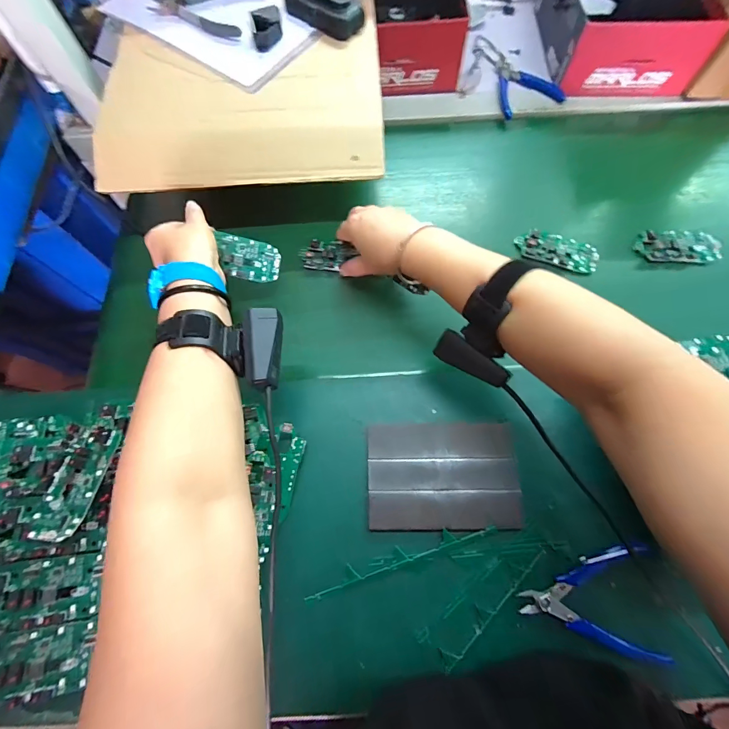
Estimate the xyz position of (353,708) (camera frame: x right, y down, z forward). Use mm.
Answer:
(-9, 282, 290)

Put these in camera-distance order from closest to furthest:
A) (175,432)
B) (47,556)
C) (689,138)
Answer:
(175,432) → (47,556) → (689,138)

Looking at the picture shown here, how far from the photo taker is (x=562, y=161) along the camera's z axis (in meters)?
0.595

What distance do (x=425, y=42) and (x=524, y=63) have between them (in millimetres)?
184

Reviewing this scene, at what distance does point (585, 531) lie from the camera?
327 millimetres

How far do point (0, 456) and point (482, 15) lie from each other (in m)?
0.882

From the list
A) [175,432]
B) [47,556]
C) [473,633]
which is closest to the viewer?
[175,432]

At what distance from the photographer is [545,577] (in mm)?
334

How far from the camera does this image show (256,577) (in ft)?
0.731

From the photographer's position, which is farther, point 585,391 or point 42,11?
point 42,11

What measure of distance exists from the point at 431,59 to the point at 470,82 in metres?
0.074

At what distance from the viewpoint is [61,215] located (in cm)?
56.6

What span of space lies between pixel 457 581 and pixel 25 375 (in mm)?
1571

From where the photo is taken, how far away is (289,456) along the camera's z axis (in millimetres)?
354

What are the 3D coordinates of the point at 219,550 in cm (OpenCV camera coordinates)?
(-8.2, 10.5, 19.9)

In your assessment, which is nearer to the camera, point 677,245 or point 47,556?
point 47,556

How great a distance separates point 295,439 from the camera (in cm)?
35.7

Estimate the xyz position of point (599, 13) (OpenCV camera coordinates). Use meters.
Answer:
(0.339, -0.506, 0.509)

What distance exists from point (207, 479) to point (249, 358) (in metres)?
0.106

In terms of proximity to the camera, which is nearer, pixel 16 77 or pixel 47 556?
pixel 47 556

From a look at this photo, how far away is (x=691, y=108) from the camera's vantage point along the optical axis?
0.519 m

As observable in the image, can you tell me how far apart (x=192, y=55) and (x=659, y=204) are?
2.592 ft

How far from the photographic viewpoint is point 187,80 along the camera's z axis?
42.4 cm
